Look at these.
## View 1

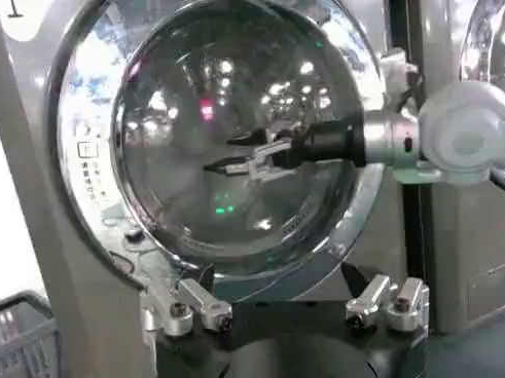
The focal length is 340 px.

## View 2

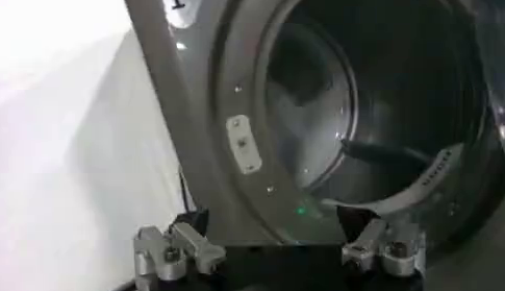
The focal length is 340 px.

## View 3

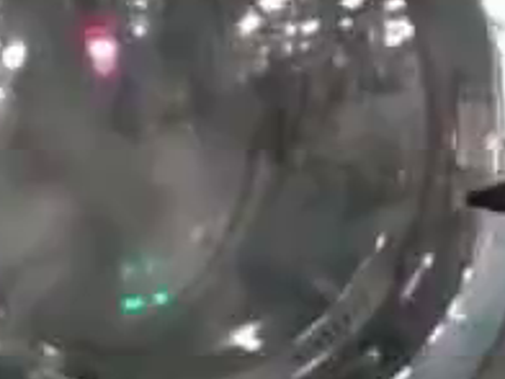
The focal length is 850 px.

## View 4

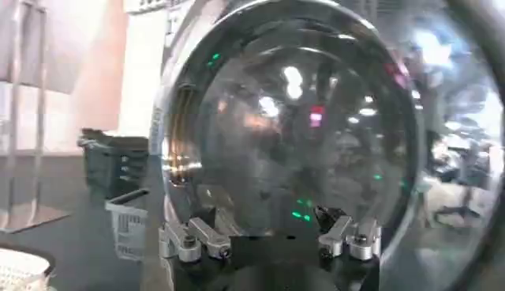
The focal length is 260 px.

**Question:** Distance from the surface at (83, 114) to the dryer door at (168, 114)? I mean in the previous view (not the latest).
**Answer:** 0.058 m

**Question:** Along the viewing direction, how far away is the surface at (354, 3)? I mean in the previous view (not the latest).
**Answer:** 0.606 m

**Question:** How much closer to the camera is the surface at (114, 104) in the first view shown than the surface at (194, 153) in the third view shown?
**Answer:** 0.119 m

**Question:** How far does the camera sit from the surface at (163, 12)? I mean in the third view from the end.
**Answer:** 0.445 m

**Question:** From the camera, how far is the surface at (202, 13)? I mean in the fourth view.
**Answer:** 0.471 m

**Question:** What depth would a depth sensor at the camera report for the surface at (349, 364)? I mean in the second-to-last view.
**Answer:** 0.612 m

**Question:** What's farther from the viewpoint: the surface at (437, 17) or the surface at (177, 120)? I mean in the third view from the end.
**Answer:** the surface at (437, 17)

